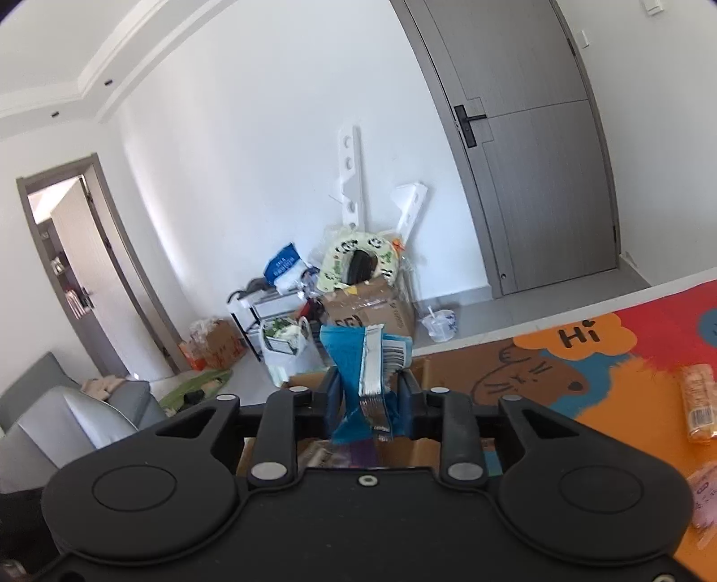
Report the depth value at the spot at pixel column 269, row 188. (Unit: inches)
72.6 inches
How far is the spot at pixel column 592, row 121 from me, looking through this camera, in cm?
127.6 centimeters
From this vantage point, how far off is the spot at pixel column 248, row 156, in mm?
1778 millimeters
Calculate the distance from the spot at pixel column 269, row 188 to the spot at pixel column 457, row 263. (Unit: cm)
116.6 centimeters
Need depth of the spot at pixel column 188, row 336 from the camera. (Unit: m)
2.456 meters
